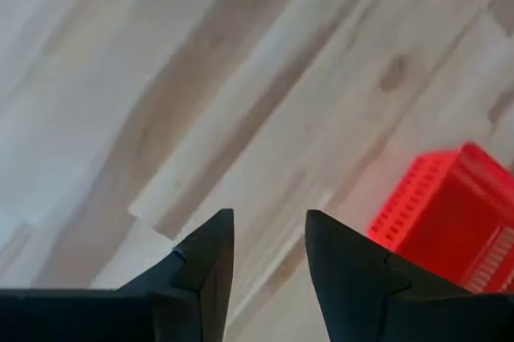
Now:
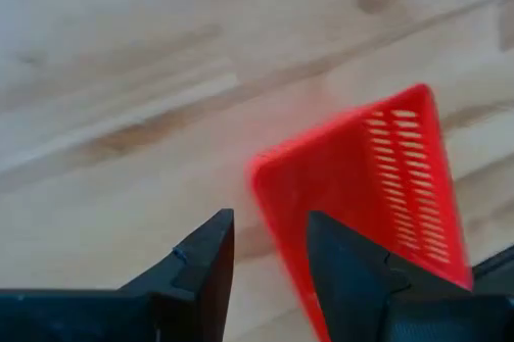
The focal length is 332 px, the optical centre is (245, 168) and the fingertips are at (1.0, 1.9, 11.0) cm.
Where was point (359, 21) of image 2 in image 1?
[387, 100]
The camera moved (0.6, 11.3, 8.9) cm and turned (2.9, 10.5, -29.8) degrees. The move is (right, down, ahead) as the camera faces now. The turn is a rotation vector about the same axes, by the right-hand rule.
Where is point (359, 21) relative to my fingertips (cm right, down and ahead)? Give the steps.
Same point in image 1: (387, 100)
Lens distortion: small
Without the rotation = (387, 100) rotated by (-2.9, -10.5, 29.8) degrees = (331, 180)
Shift in y = 180 - 21 = 159 px
Pixels from centre = 180 - 168 = 12 px
Depth = (focal length * move down - pixels from centre * move ahead) / shift = (332 * 11.3 - 12 * 8.9) / 159 = (3751.6 - 106.8) / 159 = 3644.8 / 159 = 22.9 cm
Right of the camera = (x - centre x) * depth / focal length = (359 - 245) * 22.9 / 332 = 7.9 cm
Down from the camera = (y - centre y) * depth / focal length = (21 - 168) * 22.9 / 332 = -10.1 cm
Offset = (right, down, depth) - fingertips = (7.9, -10.1, 22.9) - (1.0, 1.9, 11.0) = (6.9, -12.0, 11.9) cm
Between the fingers? no
